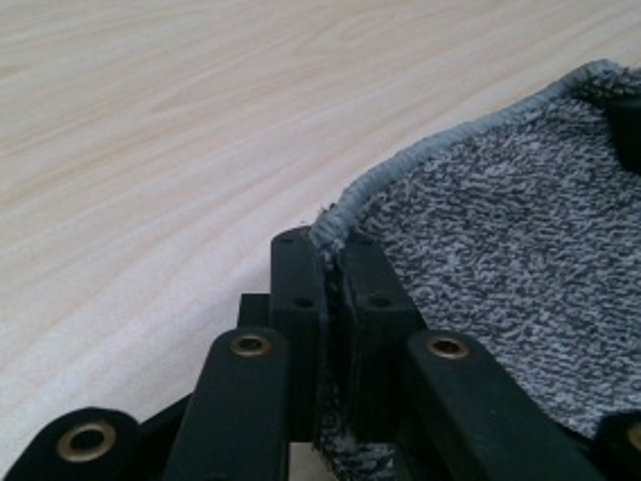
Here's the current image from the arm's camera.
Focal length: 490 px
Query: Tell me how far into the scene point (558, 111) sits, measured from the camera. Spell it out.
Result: Fourteen centimetres
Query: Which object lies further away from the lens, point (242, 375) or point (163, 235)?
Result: Point (163, 235)
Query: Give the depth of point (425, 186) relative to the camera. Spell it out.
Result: Twelve centimetres
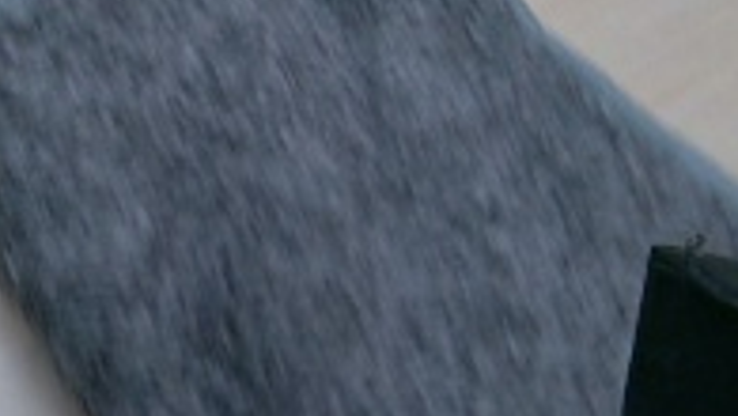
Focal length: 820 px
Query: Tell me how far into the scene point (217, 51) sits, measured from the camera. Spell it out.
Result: Nineteen centimetres
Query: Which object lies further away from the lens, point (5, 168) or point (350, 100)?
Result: Point (350, 100)
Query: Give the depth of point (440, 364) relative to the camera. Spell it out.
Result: Fifteen centimetres
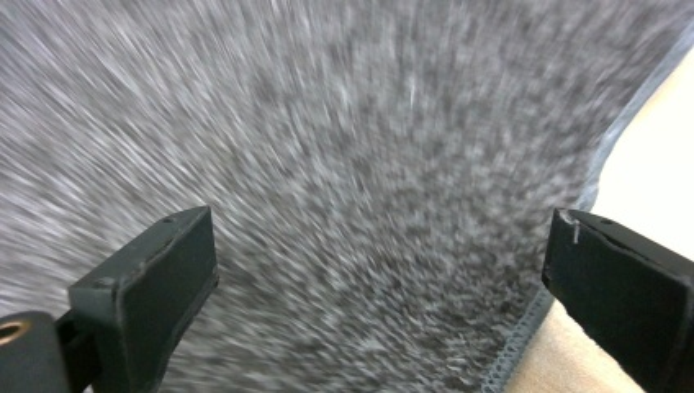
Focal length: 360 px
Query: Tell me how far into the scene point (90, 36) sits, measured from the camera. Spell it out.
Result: Fourteen centimetres
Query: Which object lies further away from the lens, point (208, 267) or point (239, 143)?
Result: Point (239, 143)
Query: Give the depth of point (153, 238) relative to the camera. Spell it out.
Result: Seven centimetres
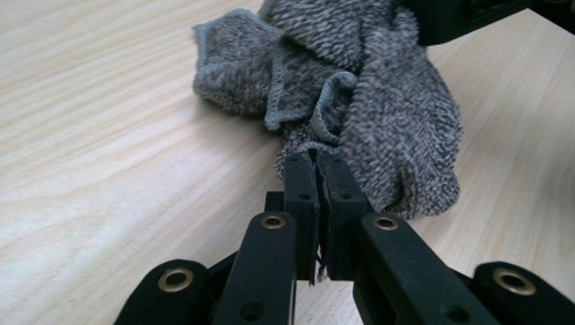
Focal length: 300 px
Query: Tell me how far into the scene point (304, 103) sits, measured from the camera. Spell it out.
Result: Thirteen centimetres
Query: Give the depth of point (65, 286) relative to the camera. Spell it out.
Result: Ten centimetres
